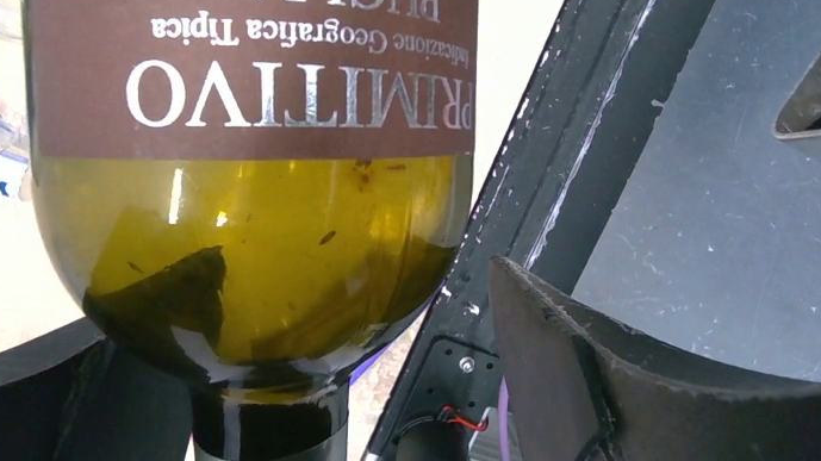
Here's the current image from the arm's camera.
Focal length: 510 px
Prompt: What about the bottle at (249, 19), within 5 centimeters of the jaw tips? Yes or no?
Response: no

